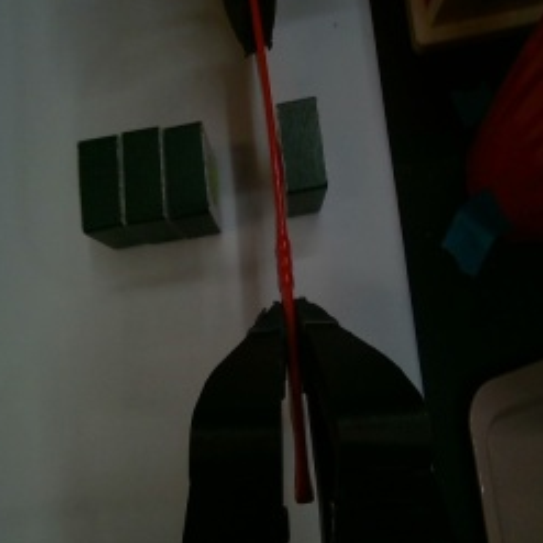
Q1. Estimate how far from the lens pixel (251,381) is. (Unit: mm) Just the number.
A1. 84

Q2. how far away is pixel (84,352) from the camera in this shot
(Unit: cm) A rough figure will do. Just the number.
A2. 21

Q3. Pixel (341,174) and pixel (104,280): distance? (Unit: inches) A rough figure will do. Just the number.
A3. 6

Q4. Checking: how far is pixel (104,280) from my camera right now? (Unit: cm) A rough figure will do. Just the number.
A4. 21

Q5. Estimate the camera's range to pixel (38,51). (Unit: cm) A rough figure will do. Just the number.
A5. 23

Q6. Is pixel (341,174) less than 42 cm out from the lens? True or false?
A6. true

